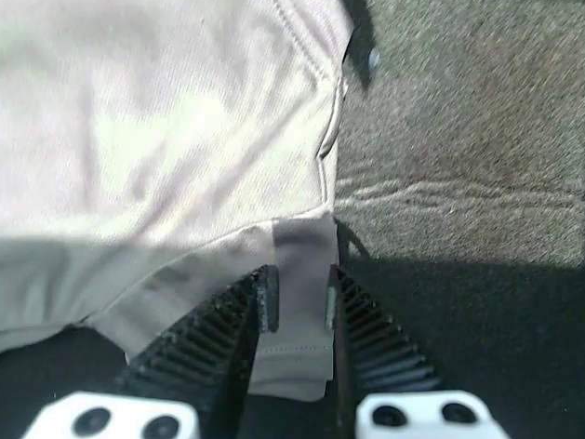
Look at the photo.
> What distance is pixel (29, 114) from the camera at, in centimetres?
19.8 cm
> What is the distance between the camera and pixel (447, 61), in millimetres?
204 mm
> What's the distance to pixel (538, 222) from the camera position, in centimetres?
22.9 cm
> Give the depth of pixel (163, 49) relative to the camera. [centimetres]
19.2 cm
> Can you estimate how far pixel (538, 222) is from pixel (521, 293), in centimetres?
4.1 cm
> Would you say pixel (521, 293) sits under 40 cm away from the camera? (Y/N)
Y
